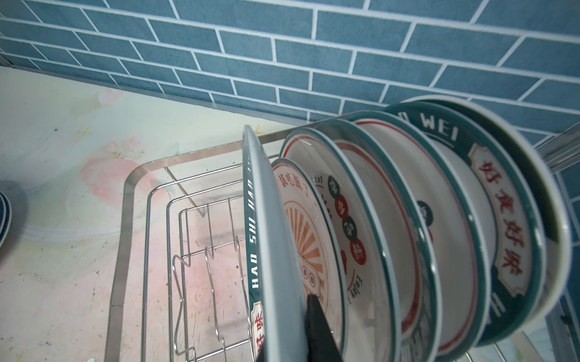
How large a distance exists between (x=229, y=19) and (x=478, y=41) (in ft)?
1.11

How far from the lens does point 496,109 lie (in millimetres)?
323

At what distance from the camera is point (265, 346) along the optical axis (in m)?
0.06

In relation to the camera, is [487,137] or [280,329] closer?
[280,329]

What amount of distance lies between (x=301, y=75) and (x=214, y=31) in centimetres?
15.1

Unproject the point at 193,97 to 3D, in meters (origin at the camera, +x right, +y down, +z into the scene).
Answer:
(-0.229, -0.195, 0.460)

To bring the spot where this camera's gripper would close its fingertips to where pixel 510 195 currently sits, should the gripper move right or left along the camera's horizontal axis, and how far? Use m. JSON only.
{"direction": "right", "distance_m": 0.129}

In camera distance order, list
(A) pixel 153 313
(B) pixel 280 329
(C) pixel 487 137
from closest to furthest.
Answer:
(B) pixel 280 329, (C) pixel 487 137, (A) pixel 153 313

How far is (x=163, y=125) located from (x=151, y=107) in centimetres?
6.2

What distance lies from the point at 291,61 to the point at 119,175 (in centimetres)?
34.6

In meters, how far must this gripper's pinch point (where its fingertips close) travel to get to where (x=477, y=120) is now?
0.15

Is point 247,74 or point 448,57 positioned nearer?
point 448,57

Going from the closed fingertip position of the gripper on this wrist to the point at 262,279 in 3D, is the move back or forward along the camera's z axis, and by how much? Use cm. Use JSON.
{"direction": "back", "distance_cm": 1.9}

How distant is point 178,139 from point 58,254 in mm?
233

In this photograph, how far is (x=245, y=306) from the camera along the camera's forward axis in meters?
0.27

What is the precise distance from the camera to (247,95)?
419mm

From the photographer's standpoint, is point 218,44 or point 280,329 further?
point 218,44

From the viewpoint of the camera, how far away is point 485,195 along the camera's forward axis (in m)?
0.13

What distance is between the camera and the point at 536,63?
0.858 ft

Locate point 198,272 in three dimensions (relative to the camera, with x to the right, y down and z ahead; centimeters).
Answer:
(-13.5, 11.0, 28.6)

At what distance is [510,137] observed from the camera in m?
0.12

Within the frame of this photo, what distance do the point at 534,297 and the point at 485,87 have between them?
1.001 feet

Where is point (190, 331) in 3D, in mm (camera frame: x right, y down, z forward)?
(-132, 167, 256)

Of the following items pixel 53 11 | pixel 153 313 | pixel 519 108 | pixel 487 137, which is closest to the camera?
pixel 487 137

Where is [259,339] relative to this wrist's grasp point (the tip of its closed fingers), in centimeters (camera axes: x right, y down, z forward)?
(-1.7, 2.0, 0.8)

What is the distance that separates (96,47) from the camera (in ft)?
1.34

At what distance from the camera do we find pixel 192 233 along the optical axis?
0.31m
